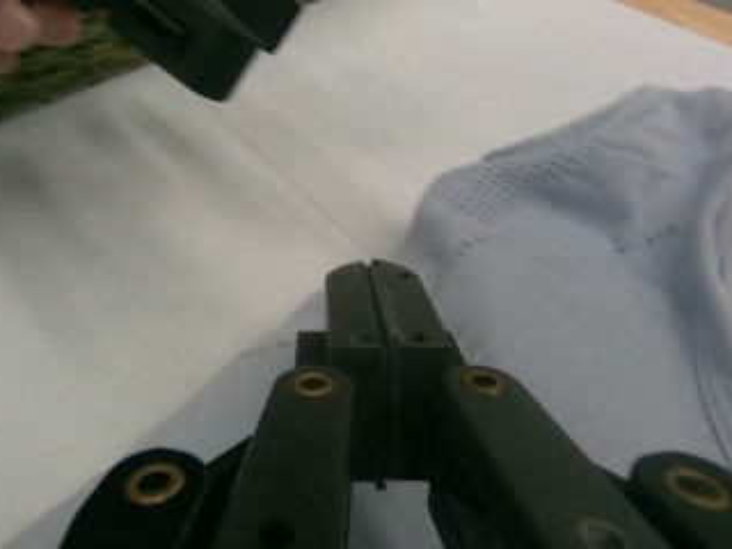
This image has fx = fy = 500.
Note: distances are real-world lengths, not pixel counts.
How far apart, point to point, are point (586, 83) and point (440, 138)? Roughly is fine. Tell me briefly.

About 11cm apart.

Tell me how much more distant point (586, 83) is than point (234, 28). Roughly is fine. Tell me briefly.

Approximately 18cm.

how far away is point (582, 293) from the camera in this shot
Roughly is fine. Tell me briefly.

18cm.

the depth at point (440, 138)? Roughly is fine. Answer in a sentence.

It's 28cm away.

What is the distance between the camera and point (65, 197)? Roughly is fine. Tell me briefly.

23cm.

